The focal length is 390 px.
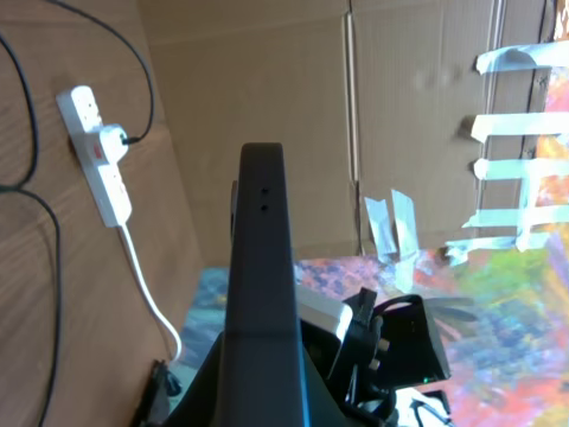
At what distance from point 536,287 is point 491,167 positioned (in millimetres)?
421

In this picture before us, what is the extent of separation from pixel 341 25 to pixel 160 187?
52.8 cm

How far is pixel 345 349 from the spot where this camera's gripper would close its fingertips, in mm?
126

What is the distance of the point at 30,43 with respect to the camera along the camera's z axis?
454 mm

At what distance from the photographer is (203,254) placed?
42.58 inches

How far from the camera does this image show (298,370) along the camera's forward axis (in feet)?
0.212

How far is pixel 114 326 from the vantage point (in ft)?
1.884

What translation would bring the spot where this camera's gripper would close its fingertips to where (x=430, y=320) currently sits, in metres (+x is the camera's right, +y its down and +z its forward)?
(0.113, 0.045, 0.193)

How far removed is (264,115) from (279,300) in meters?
0.883

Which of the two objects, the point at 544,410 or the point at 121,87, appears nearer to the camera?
the point at 121,87

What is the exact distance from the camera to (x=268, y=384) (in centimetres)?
6.2

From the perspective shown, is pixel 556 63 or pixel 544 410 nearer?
pixel 556 63

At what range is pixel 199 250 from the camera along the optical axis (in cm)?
106.3

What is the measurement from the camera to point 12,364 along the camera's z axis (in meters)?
0.374

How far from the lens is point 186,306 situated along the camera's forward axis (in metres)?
0.903

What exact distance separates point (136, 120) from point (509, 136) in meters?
0.852

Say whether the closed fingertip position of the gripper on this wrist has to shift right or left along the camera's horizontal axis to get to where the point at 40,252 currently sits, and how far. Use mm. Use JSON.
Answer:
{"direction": "left", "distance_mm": 278}

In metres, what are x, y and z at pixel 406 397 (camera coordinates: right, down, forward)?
(0.127, 0.193, 0.407)

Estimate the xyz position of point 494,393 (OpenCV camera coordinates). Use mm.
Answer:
(713, 611, 1332)

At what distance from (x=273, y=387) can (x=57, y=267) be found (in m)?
0.486

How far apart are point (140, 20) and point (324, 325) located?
2.780 feet

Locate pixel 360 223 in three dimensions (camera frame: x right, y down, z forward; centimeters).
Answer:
(20.4, 2.7, 104.8)

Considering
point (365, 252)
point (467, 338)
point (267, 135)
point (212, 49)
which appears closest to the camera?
point (212, 49)

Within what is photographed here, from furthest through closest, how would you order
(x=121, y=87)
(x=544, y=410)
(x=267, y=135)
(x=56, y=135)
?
(x=544, y=410) > (x=267, y=135) > (x=121, y=87) > (x=56, y=135)

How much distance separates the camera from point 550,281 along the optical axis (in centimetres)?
113.0

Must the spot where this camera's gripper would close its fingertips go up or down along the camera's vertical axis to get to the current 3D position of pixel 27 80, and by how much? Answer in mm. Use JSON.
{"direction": "up", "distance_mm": 193}

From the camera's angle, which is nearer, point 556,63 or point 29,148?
point 29,148
